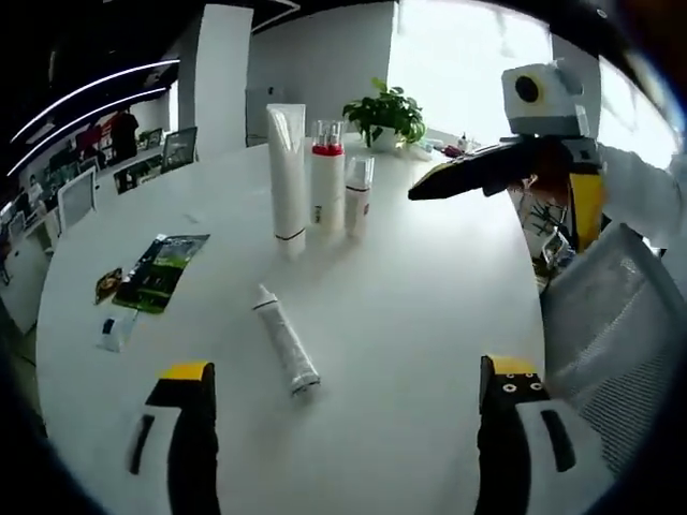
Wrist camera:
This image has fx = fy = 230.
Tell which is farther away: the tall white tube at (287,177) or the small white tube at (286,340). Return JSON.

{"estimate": "tall white tube"}

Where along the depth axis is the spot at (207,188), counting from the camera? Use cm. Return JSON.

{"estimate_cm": 48.5}

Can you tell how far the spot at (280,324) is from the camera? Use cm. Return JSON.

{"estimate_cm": 17.3}

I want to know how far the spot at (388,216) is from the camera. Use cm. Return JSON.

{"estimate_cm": 40.6}

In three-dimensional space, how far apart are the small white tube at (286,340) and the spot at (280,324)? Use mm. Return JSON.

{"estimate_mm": 15}

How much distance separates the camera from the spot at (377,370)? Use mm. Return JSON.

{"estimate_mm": 174}

